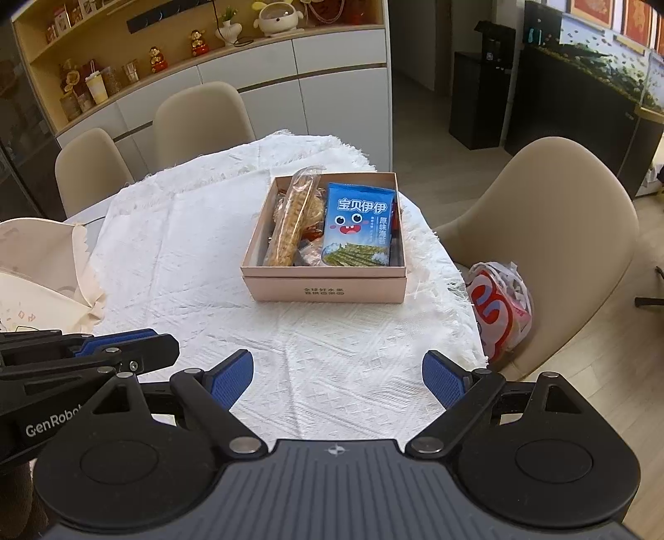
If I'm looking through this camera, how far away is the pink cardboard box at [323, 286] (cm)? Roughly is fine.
Its depth is about 38cm.
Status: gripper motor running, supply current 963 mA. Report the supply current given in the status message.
The supply current is 963 mA.
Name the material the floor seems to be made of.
Wood or wood-look planks.
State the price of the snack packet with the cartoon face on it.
Can't tell from the photo.
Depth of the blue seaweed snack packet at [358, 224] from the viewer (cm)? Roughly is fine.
Depth: 41cm.
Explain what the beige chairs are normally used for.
They are normally used for sitting on.
